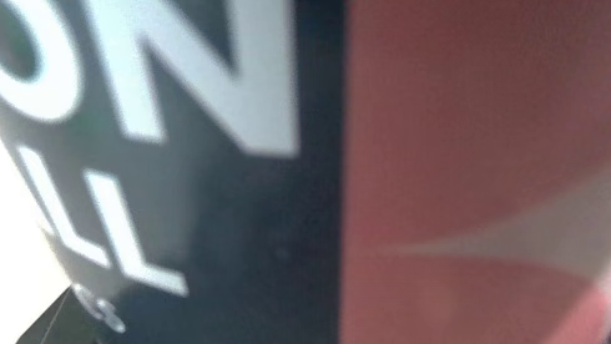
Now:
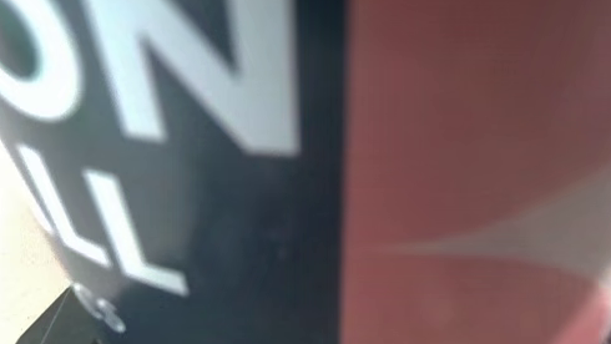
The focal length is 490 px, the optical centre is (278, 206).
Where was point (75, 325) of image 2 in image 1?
on the gripper
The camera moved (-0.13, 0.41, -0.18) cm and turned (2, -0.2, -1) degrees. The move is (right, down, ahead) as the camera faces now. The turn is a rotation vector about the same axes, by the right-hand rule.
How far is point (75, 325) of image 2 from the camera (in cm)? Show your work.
Same point in image 1: it moves with the camera, so can't triangulate
Depth by eye ≈ 6.4 cm
